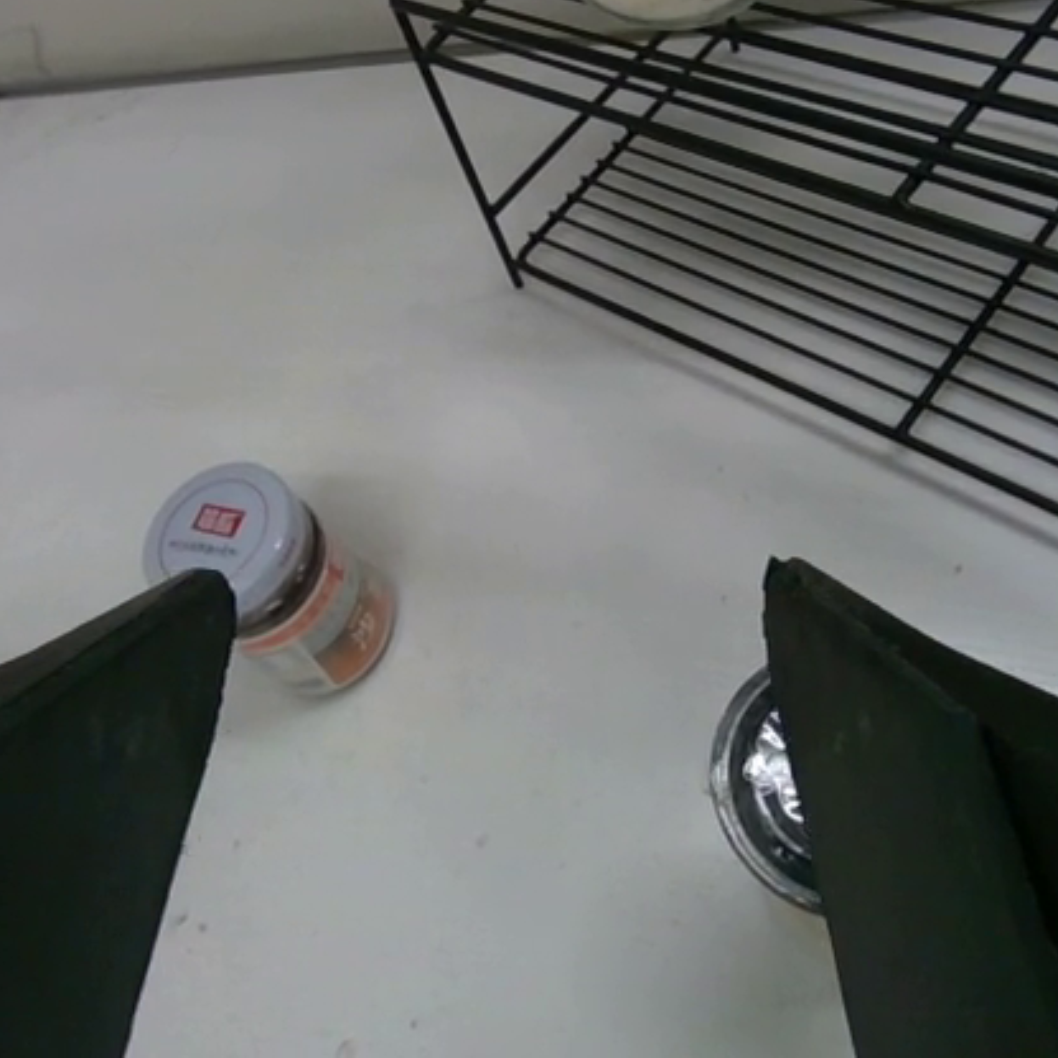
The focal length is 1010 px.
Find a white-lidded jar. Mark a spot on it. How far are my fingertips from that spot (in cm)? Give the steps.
Where the fingertips would meet: at (496, 585), depth ≈ 14.9 cm
White-lidded jar: at (314, 606), depth ≈ 37.8 cm
Forward = object depth - fingertip depth = 37.8 - 14.9 = 22.9 cm
Right of the fingertips ≈ -7.6 cm
Down from the fingertips ≈ 3.8 cm
Total distance = √(forward² + right² + down²) = √(22.9² + (-7.6)² + 3.8²) = 24.4 cm
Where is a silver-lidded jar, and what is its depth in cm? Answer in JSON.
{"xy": [748, 776], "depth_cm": 22.8}
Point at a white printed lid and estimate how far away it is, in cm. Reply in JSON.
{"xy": [235, 522], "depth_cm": 36.6}
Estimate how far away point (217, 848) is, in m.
0.403
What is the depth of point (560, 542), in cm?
43.1
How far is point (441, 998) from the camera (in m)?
0.347
